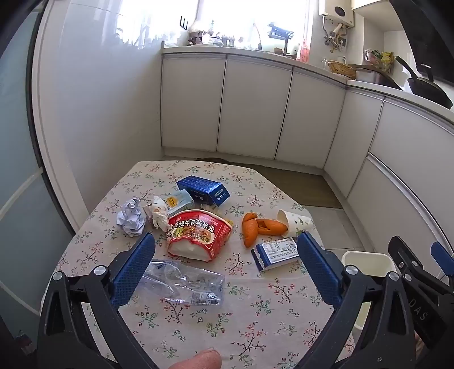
[request] With the camera at the origin and axes x right, y down, z forward, what are the coordinates of the paper cup in cm?
[reply] 16.6, 9.0, 38.4
